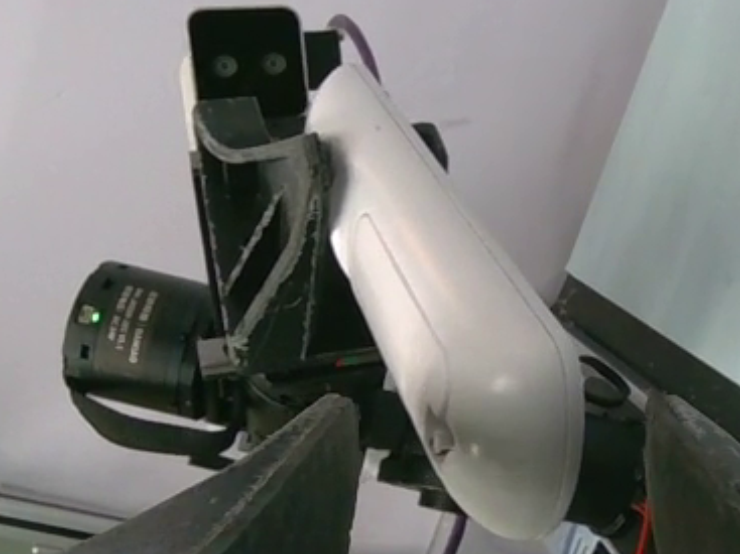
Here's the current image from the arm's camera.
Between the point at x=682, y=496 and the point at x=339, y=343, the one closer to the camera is the point at x=682, y=496.
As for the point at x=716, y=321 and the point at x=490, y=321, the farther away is the point at x=716, y=321.
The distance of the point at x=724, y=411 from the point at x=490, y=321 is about 32.4 centimetres.
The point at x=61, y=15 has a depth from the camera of 69.4 centimetres.
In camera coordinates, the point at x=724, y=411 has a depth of 42.2 centimetres.
